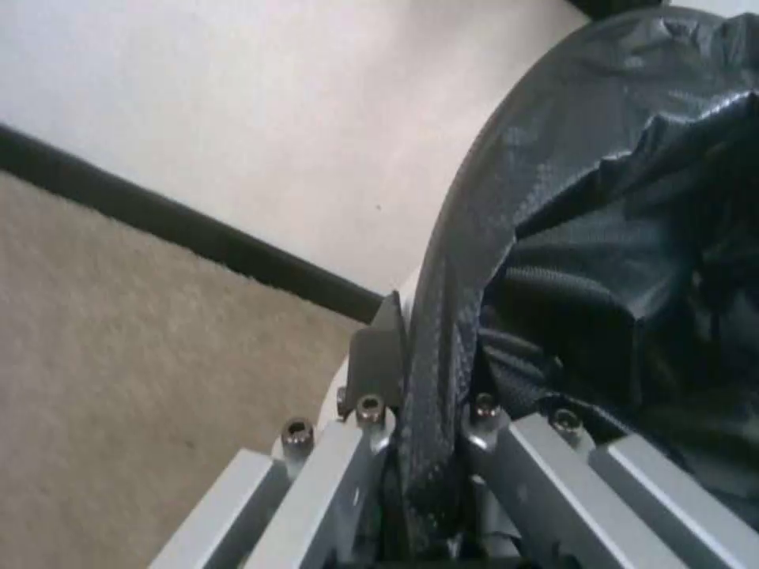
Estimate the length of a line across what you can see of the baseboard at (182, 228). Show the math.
Actual size ≈ 4.8 cm
Edges: (176, 243), (191, 210)
Apparent size = √((191 − 176)² + (243 − 210)²) = 36 px
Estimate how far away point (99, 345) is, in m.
0.44
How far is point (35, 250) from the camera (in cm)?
44.8
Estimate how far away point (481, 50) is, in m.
0.39
